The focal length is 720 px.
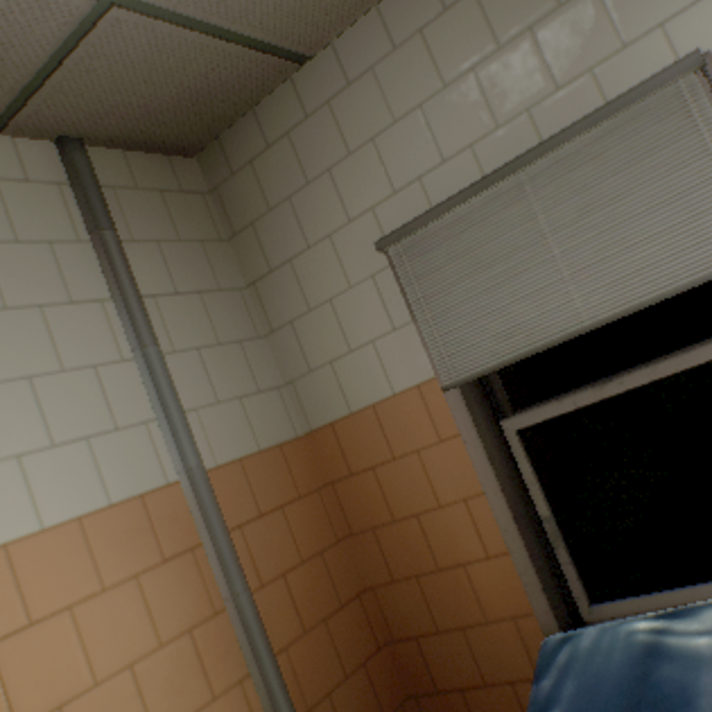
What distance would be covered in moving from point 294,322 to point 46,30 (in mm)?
1511

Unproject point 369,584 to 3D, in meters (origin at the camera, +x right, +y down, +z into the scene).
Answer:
(0.07, 1.02, 3.28)

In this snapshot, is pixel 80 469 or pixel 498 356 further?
pixel 498 356

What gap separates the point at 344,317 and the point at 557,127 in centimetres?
118

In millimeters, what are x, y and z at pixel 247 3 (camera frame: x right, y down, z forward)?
(-377, -1238, 2526)

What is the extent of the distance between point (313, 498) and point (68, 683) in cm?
129

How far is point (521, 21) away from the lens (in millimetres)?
2532

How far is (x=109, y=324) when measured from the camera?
2803mm

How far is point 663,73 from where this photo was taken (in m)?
2.19

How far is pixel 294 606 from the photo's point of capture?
2967 mm

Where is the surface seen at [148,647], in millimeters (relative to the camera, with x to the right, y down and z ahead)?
(-683, 960, 2444)

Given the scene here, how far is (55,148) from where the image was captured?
9.58 feet

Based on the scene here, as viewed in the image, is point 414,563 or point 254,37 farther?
point 414,563

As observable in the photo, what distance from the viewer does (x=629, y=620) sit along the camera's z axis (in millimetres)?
1943

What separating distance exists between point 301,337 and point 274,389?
272mm

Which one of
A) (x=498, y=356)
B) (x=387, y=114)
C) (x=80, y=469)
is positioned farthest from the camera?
(x=387, y=114)

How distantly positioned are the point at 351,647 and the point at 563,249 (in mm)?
1882

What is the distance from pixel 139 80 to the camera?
273 centimetres

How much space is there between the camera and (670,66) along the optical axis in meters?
2.18

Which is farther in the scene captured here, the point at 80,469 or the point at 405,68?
the point at 405,68

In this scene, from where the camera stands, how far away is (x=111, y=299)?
112 inches

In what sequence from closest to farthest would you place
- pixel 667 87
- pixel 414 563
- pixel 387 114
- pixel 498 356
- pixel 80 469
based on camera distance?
1. pixel 667 87
2. pixel 80 469
3. pixel 498 356
4. pixel 387 114
5. pixel 414 563

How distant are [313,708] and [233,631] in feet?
1.55
